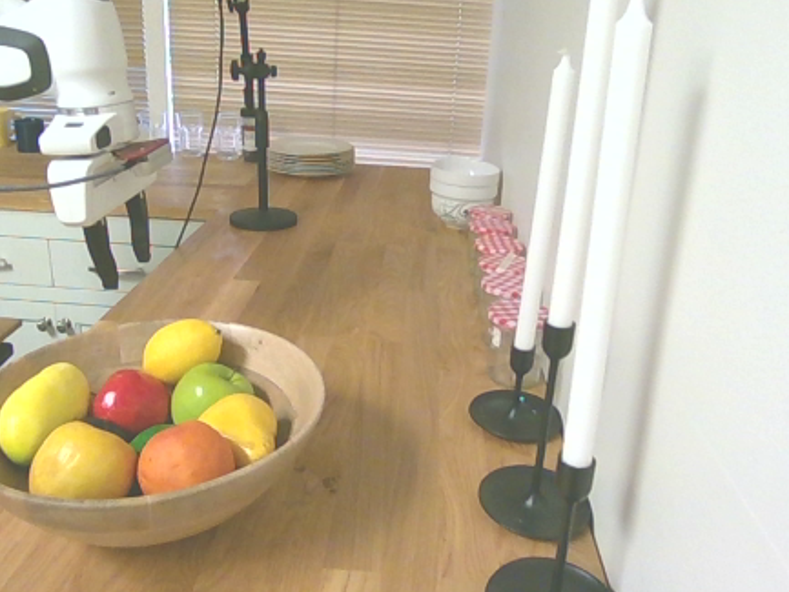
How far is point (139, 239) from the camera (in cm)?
94.7
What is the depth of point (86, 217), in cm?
79.4
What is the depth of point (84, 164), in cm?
77.8
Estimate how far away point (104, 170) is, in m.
0.835
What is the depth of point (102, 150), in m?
0.809
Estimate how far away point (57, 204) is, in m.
0.788
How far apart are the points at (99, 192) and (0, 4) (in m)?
0.292
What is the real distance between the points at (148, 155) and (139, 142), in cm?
2.9
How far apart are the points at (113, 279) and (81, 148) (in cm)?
17.5
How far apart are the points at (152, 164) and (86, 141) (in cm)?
17.7
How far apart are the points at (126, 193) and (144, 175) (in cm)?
5.5
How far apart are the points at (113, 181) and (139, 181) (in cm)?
6.4
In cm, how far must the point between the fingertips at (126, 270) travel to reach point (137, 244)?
4.5
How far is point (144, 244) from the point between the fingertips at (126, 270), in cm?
4.6
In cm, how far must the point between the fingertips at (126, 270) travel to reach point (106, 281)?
4.9
